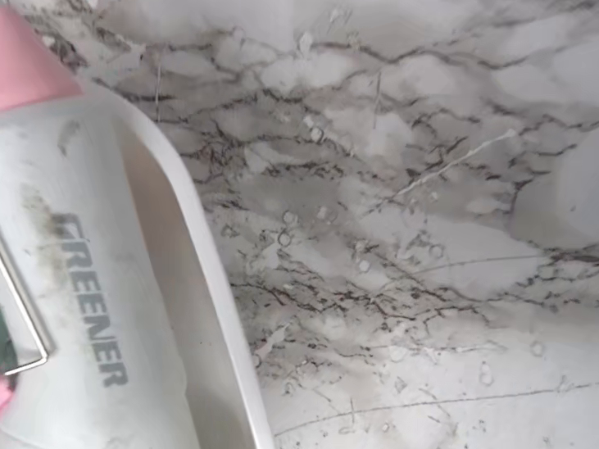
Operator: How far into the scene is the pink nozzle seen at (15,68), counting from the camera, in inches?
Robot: It's about 5 inches away.
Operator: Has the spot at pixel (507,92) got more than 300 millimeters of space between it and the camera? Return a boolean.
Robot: false
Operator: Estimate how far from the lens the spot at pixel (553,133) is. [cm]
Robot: About 23 centimeters from the camera.
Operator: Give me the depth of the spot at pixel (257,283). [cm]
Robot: Around 22 centimeters.
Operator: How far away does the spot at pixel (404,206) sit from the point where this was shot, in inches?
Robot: The spot at pixel (404,206) sits about 9 inches away.
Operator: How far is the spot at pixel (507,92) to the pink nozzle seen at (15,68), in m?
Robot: The distance is about 0.18 meters.
